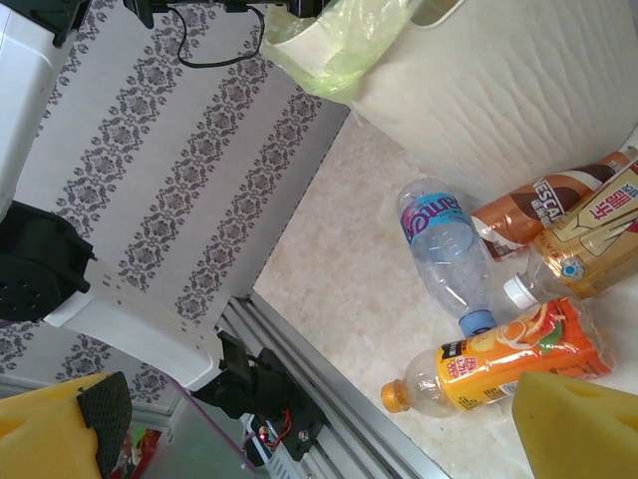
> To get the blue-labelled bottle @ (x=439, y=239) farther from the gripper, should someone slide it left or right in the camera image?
Right.
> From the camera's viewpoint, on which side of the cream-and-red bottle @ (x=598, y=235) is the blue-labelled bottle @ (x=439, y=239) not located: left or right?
Right.
